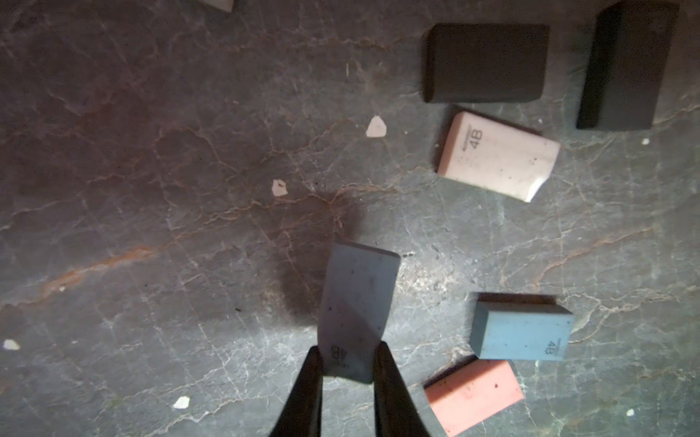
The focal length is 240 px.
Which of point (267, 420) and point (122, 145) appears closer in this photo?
point (122, 145)

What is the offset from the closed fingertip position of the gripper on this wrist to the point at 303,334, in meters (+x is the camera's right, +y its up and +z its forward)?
(-0.022, -0.004, 0.026)

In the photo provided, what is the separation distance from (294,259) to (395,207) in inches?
2.03

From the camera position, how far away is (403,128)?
105 mm

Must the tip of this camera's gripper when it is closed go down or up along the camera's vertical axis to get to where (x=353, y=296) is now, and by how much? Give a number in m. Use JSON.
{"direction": "up", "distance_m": 0.025}

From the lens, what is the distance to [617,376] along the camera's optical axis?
0.139 meters

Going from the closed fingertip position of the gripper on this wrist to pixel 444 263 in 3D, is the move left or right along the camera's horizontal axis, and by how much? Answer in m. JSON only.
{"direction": "right", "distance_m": 0.047}

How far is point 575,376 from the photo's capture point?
0.451ft

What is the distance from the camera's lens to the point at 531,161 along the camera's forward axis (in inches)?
4.00

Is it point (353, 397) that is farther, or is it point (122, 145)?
point (353, 397)

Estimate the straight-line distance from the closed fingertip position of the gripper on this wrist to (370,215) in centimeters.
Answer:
5.5

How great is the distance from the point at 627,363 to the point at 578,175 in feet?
0.364

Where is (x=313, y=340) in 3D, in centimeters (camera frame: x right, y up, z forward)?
(-1.7, -5.8, 12.3)

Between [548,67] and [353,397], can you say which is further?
[353,397]

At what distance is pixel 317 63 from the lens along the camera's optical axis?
0.323ft

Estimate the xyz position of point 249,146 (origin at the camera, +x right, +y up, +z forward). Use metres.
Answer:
(-0.041, 0.028, 0.103)

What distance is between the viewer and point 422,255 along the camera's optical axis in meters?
0.117

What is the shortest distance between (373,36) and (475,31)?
38 mm

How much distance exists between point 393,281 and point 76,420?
174mm

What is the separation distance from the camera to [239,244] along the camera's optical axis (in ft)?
0.364

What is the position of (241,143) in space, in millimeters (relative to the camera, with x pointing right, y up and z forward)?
(-44, 29, 102)

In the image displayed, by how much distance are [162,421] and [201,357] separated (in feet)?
0.138

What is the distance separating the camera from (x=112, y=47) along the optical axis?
0.305 ft

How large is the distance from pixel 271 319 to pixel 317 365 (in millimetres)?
46

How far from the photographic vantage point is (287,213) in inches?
4.31
